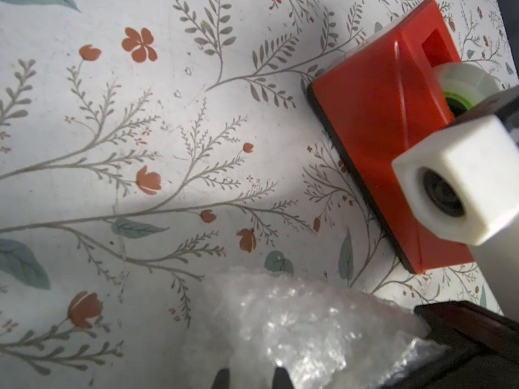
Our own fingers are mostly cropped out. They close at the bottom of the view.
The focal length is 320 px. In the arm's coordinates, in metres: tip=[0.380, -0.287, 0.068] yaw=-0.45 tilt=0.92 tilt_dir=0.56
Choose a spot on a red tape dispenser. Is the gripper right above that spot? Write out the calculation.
Red tape dispenser: pixel (382, 140)
Spot straight below the gripper: (249, 384)
Offset right in the image ≈ 0.106 m
Offset up in the image ≈ 0.108 m
Image right, in the arm's axes = (cos(yaw), sin(yaw)) = (cos(-0.45), sin(-0.45)) = (0.900, -0.435)
Image up, in the arm's axes = (-sin(yaw), cos(yaw)) = (0.435, 0.900)
Move = offset right * image right + offset up * image up = 0.106 * (0.900, -0.435) + 0.108 * (0.435, 0.900) = (0.142, 0.051) m
Target = tip + move = (0.380, -0.287) + (0.142, 0.051) = (0.522, -0.236) m
Distance to move = sqrt(0.142^2 + 0.051^2) = 0.151 m
Lined up (within 0.02 m)? 0.151 >= 0.02, so no
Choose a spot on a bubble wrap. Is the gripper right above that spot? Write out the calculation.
Bubble wrap: pixel (308, 328)
Spot straight below the gripper: (249, 384)
Offset right in the image ≈ 0.019 m
Offset up in the image ≈ 0.015 m
Image right, in the arm's axes = (cos(yaw), sin(yaw)) = (cos(-0.45), sin(-0.45)) = (0.900, -0.435)
Image up, in the arm's axes = (-sin(yaw), cos(yaw)) = (0.435, 0.900)
Move = offset right * image right + offset up * image up = 0.019 * (0.900, -0.435) + 0.015 * (0.435, 0.900) = (0.024, 0.005) m
Target = tip + move = (0.380, -0.287) + (0.024, 0.005) = (0.404, -0.282) m
Distance to move = sqrt(0.024^2 + 0.005^2) = 0.025 m
Lined up (within 0.02 m)? 0.025 >= 0.02, so no
